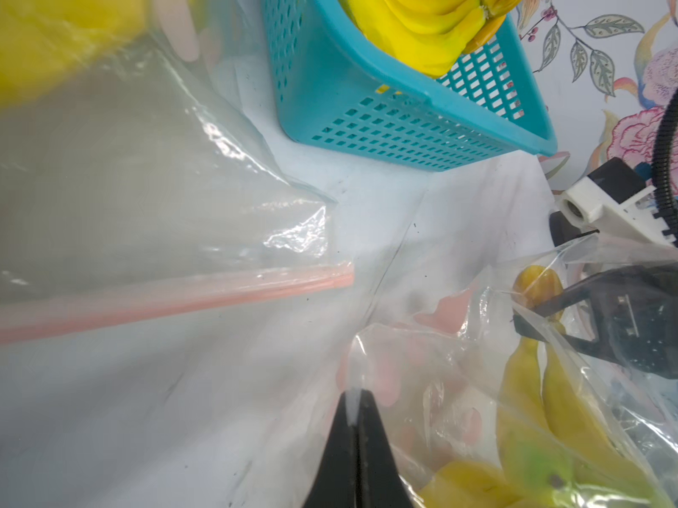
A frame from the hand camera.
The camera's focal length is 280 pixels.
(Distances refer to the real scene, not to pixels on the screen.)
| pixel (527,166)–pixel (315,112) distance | 48.7 cm. |
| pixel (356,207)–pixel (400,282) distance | 6.8 cm. |
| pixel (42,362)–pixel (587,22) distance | 83.6 cm. |
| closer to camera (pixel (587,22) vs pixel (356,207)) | Pixel (356,207). |
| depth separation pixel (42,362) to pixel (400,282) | 11.7 cm. |
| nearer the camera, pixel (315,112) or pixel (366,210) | Pixel (315,112). |
